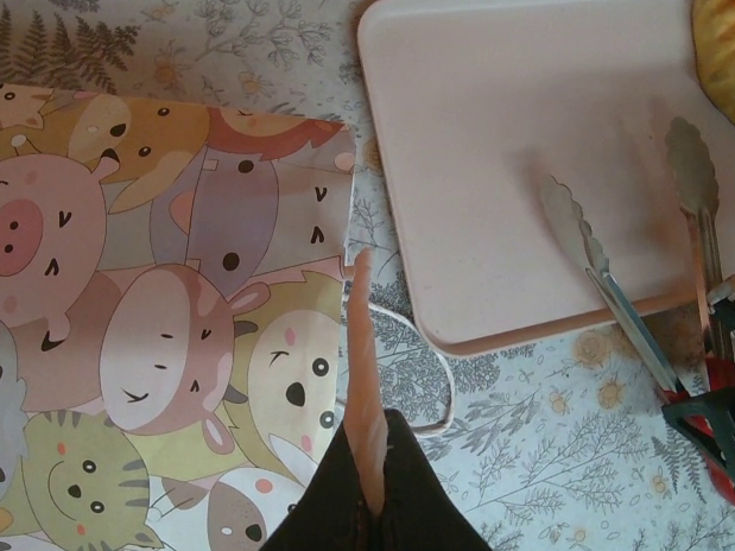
between pixel column 407, row 133 and pixel column 135, row 223 which is further from camera Pixel column 407, row 133 is more distant.
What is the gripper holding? A long, tapered, peach-orange object
Order pixel column 49, row 240 and pixel column 563, row 475 by distance to the camera: which is closest? Closer: pixel column 49, row 240
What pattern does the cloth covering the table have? It has a print of leaves, ferns and flowers.
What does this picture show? A black gripper holds a slender orange object over a table with a cartoon-animal bag, a pale tray and metal tongs.
The beige rectangular tray at column 494, row 130 or pixel column 247, row 361, farther from camera? I'd go with the beige rectangular tray at column 494, row 130.
